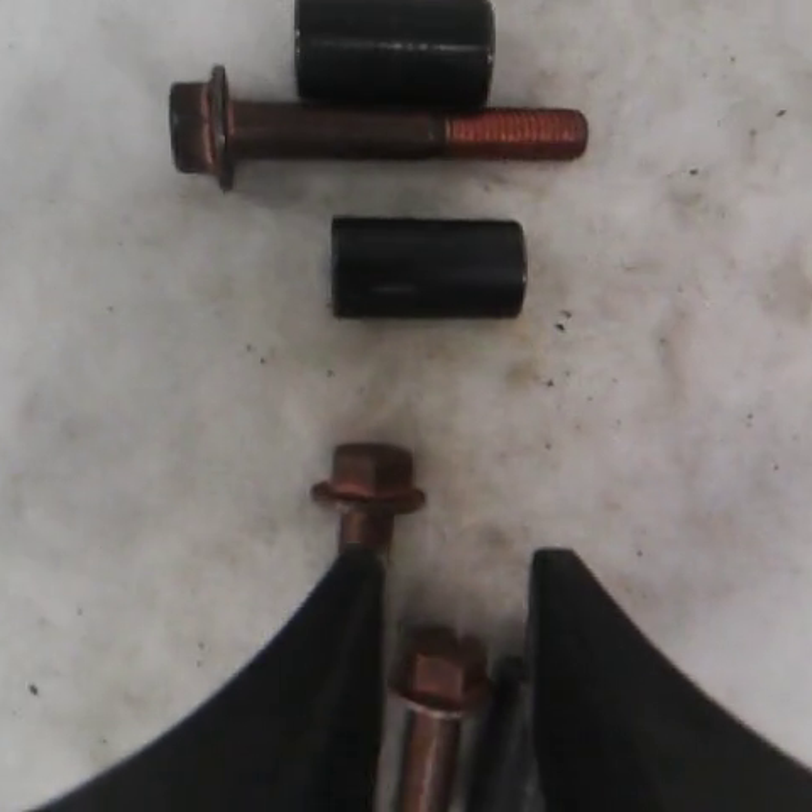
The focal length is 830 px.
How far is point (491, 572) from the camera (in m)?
0.161
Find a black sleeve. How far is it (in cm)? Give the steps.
Position in the image: (428, 264)
Endpoints: (333, 266), (527, 271)
Size in the image = √((527 − 333)² + (271 − 266)²) = 194 px
Real size ≈ 3.3 cm
Depth = focal length × real size ÷ size in the image = 830 × 3.3 ÷ 194 = 14.1 cm
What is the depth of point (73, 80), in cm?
15.2
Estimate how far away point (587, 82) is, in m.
0.162
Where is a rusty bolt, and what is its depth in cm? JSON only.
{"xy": [438, 675], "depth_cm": 14.6}
